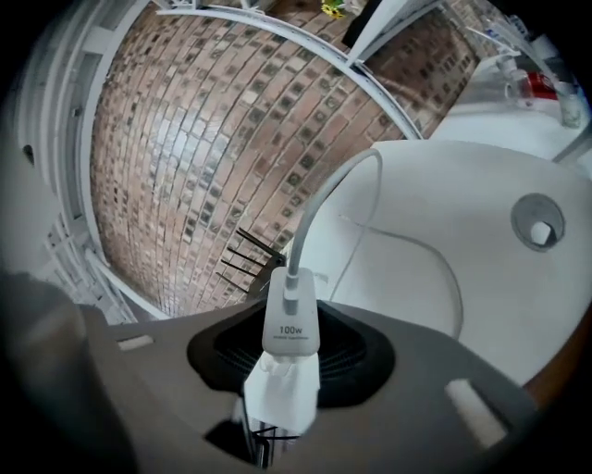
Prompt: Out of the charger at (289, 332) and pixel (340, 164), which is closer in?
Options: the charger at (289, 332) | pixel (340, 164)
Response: the charger at (289, 332)

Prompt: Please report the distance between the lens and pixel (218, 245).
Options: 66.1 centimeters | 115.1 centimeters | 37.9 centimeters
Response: 66.1 centimeters

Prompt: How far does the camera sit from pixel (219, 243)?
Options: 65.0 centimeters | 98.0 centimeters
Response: 65.0 centimeters

